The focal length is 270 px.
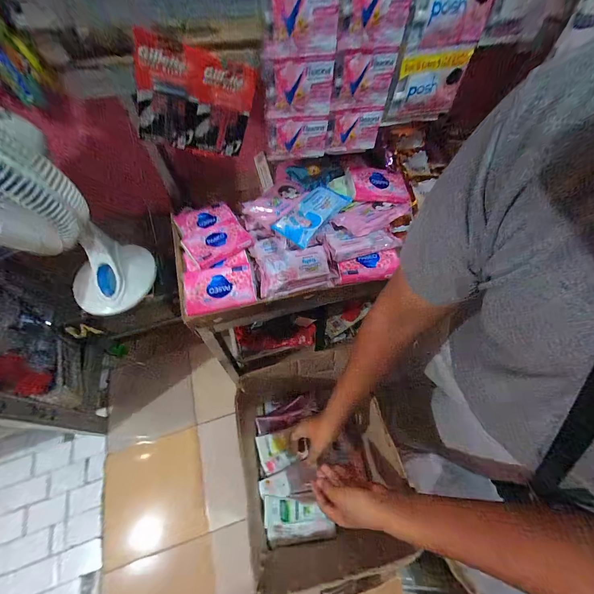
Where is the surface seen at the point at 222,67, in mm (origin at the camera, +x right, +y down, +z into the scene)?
(-111, -343, 405)

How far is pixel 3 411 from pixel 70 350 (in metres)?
0.28

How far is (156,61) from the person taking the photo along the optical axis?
369 millimetres

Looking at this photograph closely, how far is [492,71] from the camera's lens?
19.95 inches

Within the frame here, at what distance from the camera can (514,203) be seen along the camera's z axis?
0.661 ft

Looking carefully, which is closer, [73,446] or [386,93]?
[386,93]

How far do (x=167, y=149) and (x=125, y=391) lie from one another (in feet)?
3.60

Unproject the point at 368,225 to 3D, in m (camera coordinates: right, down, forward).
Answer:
(0.176, -0.178, 0.669)

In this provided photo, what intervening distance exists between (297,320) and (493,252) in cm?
87.0

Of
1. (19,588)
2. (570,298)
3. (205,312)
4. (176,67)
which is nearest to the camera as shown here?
(570,298)

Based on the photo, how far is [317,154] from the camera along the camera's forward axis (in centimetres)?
55.1

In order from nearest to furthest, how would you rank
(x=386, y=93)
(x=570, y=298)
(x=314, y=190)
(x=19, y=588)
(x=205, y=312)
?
(x=570, y=298) < (x=386, y=93) < (x=205, y=312) < (x=314, y=190) < (x=19, y=588)

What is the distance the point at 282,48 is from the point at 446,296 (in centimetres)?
41.8

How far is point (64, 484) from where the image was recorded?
3.755 ft

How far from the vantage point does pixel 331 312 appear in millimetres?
1079

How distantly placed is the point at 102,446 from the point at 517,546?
145.5cm

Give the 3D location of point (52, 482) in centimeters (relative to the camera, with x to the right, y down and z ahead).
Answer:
(-103.9, 78.8, 114.8)

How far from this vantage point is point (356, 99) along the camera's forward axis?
0.48m

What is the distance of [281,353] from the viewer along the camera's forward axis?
114.0 cm

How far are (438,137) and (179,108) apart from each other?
0.76m

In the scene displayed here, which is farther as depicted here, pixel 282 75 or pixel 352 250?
pixel 352 250

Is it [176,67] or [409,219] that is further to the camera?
[409,219]

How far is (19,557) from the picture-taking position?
1.02 m
